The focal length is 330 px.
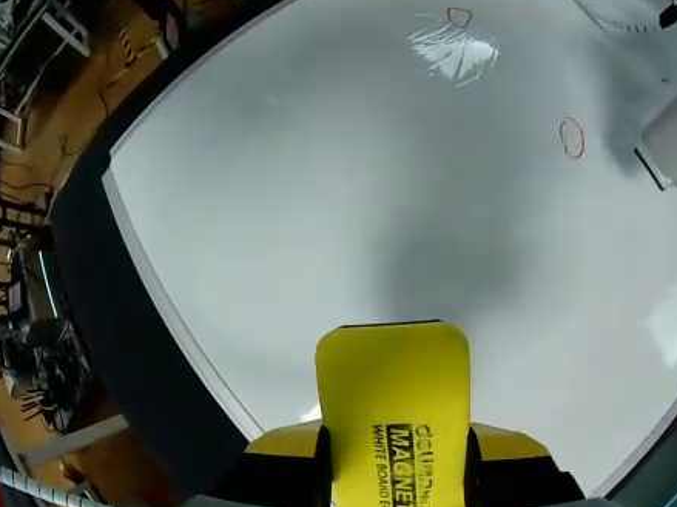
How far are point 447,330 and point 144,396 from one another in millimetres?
293

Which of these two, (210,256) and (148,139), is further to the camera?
(148,139)

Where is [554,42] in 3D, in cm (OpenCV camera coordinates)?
(19.7, -22.1, 21.9)

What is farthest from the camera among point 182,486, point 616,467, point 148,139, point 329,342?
point 148,139

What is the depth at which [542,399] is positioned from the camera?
0.18 m

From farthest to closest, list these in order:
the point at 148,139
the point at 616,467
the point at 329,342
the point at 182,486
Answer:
the point at 148,139 → the point at 182,486 → the point at 616,467 → the point at 329,342

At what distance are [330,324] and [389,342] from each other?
0.13 m

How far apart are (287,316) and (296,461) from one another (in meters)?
0.15

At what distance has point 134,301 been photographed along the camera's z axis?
0.26 m

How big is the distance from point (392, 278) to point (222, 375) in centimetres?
15.1

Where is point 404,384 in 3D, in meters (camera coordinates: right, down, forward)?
(0.019, 0.038, 0.088)

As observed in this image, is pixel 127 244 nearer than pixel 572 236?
No

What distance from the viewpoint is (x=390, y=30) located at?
249 millimetres

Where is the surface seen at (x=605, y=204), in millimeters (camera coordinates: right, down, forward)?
(208, -46, 193)

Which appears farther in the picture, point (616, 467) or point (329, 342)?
point (616, 467)

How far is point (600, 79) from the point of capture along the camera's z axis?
20.5 cm

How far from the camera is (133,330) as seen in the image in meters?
0.26

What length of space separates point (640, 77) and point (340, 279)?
0.38 m

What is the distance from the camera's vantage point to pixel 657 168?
0.13m

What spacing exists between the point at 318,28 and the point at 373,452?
335mm

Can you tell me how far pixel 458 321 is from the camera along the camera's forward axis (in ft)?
0.67

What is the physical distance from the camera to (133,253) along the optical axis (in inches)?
10.48

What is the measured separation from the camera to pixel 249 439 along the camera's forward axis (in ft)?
0.73
